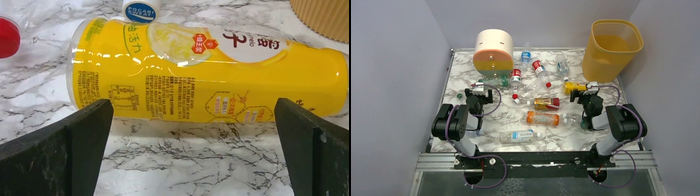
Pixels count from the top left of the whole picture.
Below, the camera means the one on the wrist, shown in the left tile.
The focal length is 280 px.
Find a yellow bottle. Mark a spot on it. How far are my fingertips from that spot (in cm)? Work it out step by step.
Where the fingertips would meet: at (191, 103), depth ≈ 14.9 cm
Yellow bottle: at (213, 74), depth ≈ 16.4 cm
Ahead = object depth − fingertip depth = 16.4 − 14.9 = 1.5 cm
Right of the fingertips ≈ 1.2 cm
Down from the fingertips ≈ -1.5 cm
Distance = √(ahead² + right² + down²) = √(1.5² + 1.2² + (-1.5)²) = 2.4 cm
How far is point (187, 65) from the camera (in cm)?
16.3
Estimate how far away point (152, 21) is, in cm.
23.2
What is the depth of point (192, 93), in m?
0.165
